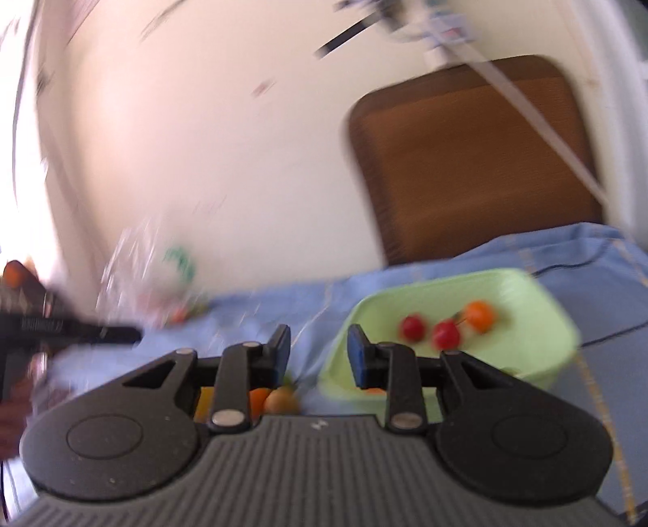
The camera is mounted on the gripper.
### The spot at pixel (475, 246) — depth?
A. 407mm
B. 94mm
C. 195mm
A

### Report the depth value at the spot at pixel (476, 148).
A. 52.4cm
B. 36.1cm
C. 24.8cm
B

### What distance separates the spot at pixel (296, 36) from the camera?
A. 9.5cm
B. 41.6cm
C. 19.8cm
B

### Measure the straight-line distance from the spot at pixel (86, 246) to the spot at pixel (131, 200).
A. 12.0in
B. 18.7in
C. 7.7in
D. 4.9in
A

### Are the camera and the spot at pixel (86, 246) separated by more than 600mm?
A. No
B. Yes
B

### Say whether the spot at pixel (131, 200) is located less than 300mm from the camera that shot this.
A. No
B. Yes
A

